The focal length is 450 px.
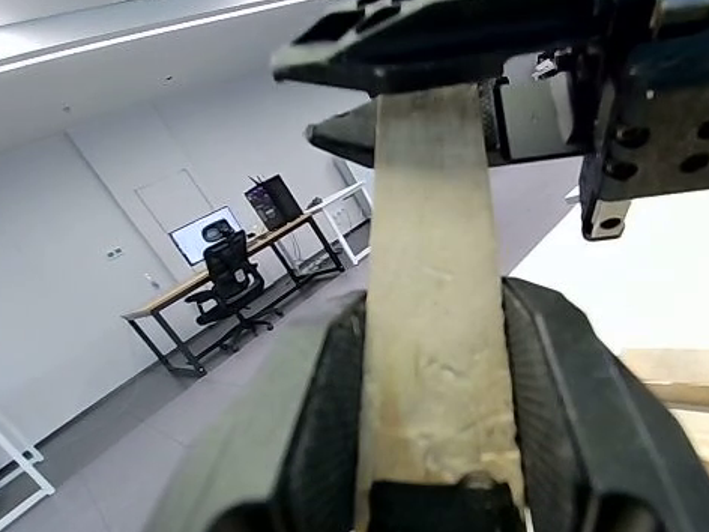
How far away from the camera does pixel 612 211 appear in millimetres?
130

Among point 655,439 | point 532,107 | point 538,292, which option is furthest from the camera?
point 532,107

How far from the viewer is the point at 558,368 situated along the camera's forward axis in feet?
0.196

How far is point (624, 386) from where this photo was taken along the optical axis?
0.188 feet

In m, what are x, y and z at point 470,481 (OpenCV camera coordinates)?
(0.018, 0.034, 0.069)

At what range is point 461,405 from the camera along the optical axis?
75 millimetres

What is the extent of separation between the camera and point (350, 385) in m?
0.075

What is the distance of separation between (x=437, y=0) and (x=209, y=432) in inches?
3.81

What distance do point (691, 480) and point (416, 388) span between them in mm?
41

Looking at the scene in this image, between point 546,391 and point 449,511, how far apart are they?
24 mm

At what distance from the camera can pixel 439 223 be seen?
9.5cm

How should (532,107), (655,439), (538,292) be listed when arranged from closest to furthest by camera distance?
(655,439), (538,292), (532,107)

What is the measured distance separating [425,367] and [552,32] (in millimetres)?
80

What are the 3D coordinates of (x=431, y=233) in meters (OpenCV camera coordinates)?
(0.016, -0.007, 0.095)

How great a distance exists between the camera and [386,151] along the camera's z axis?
107mm

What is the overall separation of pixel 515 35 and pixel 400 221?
0.050 m

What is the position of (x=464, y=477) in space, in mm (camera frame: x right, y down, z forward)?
(17, 33, 69)

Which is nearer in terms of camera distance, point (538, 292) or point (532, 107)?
point (538, 292)

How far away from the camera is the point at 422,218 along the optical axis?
9.7 cm

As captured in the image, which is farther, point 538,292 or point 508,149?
point 508,149

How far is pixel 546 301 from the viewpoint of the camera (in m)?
0.074

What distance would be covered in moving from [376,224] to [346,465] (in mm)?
50

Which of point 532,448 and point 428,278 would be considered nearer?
point 532,448
